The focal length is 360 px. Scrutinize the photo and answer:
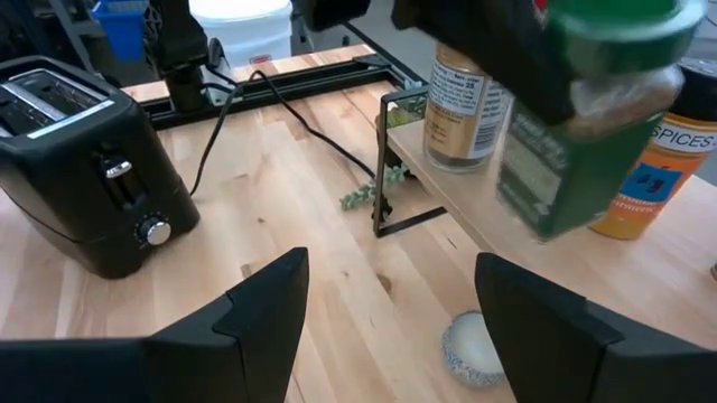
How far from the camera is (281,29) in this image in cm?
159.6

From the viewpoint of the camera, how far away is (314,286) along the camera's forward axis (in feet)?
1.256

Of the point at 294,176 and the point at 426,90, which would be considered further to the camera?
the point at 294,176

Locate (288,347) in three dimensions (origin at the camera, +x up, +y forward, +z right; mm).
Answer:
(-34, 85, -17)

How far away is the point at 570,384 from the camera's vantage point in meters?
0.066

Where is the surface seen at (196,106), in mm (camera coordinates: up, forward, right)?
(161, 599, -272)

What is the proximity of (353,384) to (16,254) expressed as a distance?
0.411 m

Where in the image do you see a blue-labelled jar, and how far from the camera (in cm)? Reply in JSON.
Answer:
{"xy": [465, 101], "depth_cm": 24.2}

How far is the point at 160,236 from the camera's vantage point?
38.7cm

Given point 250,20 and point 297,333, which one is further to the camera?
point 250,20

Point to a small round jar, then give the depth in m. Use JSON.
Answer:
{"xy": [471, 343], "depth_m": 0.306}

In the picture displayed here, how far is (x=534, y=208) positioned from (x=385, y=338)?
0.218m

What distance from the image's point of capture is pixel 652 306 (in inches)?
8.08

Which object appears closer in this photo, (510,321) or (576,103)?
(510,321)

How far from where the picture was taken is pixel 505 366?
8.9 cm

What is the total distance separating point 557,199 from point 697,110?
0.092 meters

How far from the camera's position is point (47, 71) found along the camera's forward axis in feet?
1.322

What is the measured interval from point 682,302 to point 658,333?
0.657ft

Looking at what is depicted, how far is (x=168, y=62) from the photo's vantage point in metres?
0.526
